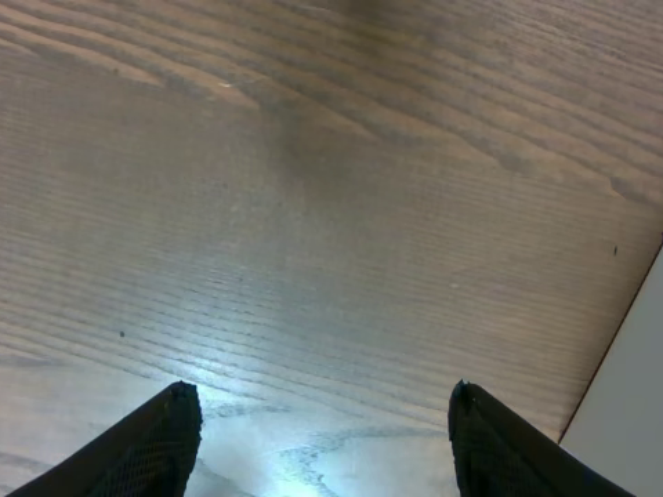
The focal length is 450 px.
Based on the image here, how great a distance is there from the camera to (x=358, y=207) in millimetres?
286

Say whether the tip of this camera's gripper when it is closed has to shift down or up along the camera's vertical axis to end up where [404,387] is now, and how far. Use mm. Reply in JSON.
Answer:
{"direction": "down", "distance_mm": 58}

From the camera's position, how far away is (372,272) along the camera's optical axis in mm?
290

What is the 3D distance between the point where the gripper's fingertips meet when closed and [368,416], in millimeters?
216

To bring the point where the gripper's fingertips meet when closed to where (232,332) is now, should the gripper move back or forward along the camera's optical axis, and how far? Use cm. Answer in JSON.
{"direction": "forward", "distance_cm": 18.6}

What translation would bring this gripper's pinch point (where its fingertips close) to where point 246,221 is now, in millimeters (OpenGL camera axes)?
(-50, 51, -183)

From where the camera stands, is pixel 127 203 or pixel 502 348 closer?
pixel 127 203

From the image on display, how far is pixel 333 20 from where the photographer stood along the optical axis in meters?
0.278

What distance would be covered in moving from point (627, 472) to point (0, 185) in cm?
39.8

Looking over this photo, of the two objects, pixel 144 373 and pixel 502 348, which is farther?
pixel 502 348

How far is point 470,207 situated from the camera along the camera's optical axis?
0.969 ft

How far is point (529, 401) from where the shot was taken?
30.9 centimetres

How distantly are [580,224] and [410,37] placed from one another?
167mm

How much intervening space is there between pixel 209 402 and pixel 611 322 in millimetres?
276

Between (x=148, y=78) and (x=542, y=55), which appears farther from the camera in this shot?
(x=542, y=55)

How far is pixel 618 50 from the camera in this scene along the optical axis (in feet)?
0.990

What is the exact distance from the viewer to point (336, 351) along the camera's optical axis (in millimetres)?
290

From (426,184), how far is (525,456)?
0.241 metres

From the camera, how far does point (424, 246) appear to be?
293 mm

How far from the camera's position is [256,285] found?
0.281 m

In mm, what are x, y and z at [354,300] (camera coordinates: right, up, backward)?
(14, -33, -290)

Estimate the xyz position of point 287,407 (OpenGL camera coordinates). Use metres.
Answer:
(-0.028, -0.103, -0.288)

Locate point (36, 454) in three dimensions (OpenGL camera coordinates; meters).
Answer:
(-0.183, -0.128, -0.270)

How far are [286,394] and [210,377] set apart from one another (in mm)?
49

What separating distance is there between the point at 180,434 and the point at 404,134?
24.2 cm
